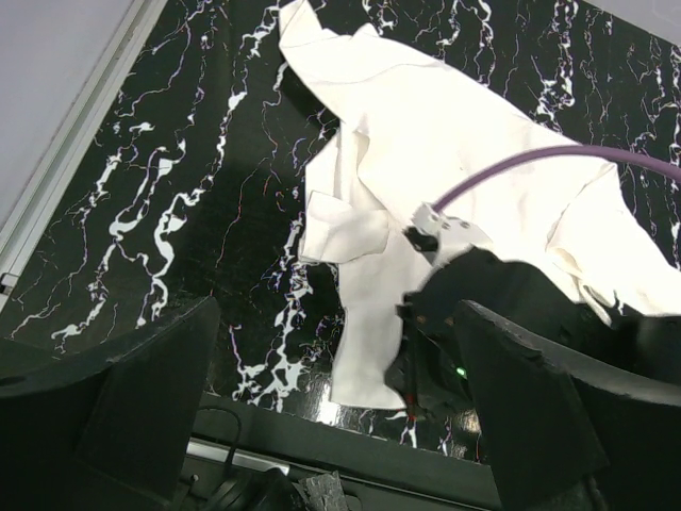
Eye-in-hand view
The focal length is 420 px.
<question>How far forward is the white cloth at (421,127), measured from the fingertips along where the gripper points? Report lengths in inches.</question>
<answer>about 15 inches</answer>
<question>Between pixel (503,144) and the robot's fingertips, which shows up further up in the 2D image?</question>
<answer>pixel (503,144)</answer>
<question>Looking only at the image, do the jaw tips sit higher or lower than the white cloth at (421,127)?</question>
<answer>lower</answer>
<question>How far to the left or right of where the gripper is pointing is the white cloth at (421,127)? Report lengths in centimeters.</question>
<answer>right: 10 centimeters</answer>
